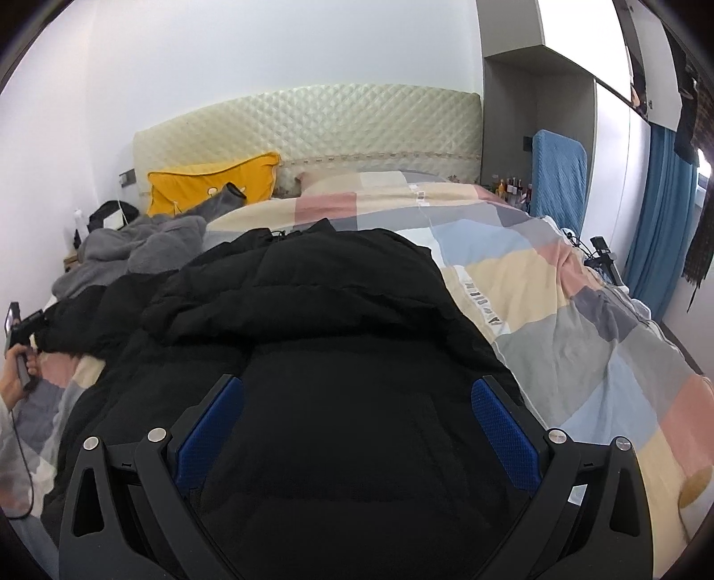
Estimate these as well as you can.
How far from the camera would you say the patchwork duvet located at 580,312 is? roughly 36.6 centimetres
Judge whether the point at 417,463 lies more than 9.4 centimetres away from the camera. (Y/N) Y
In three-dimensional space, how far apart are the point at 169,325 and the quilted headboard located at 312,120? roughly 105.6 centimetres
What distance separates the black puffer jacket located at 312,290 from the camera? roughly 30.0 centimetres
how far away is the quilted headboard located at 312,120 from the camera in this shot roughly 99.1 centimetres
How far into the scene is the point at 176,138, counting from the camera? roughly 91.3 centimetres
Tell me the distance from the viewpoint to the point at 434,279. roughly 33.3 centimetres
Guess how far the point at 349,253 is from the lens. roughly 34.0 centimetres
